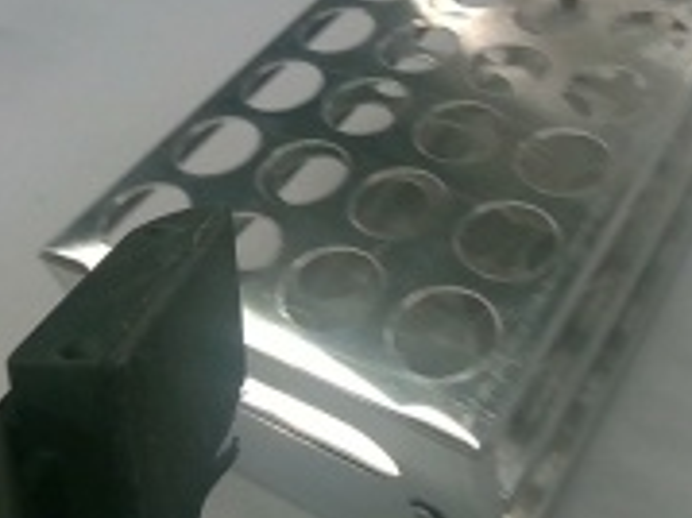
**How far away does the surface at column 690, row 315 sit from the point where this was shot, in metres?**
Roughly 0.220 metres

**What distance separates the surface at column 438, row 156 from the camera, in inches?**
Roughly 6.8 inches

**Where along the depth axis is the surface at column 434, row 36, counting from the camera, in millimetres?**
Roughly 201 millimetres

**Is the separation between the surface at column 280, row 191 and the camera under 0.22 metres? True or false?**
True

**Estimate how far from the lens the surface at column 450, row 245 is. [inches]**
Roughly 6.1 inches

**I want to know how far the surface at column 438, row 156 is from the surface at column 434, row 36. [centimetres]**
Roughly 4.3 centimetres

